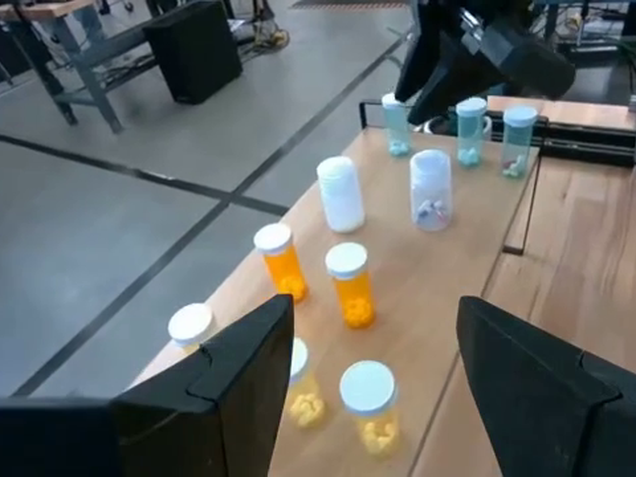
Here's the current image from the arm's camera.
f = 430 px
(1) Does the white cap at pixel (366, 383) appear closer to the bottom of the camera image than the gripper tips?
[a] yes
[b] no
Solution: a
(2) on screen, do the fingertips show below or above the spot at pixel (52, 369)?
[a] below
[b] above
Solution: b
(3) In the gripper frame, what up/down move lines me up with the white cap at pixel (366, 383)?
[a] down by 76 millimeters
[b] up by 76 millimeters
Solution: a
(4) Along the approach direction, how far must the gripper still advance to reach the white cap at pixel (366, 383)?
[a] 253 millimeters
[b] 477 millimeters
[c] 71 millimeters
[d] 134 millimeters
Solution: c
